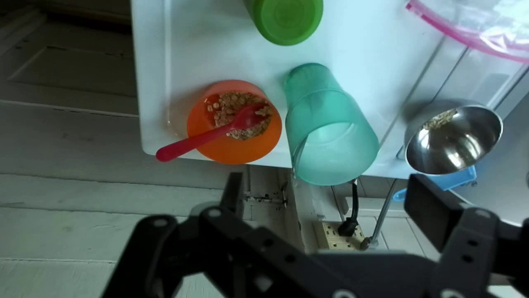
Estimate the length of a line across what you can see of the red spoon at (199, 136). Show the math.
Real size: about 13.5 cm
Edge pixels: (155, 156), (255, 113)
Size in pixels = sqrt((255 - 155)^2 + (156 - 113)^2) = 109 px
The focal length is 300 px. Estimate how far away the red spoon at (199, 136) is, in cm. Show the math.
Distance = focal length * real size / size in pixels = 300 * 13.5 / 109 = 37.2 cm
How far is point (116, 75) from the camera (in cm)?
99.9
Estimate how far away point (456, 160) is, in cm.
42.2
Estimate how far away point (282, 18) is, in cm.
24.6
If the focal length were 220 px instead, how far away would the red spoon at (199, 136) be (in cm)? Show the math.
Distance = focal length * real size / size in pixels = 220 * 13.5 / 109 = 27.2 cm
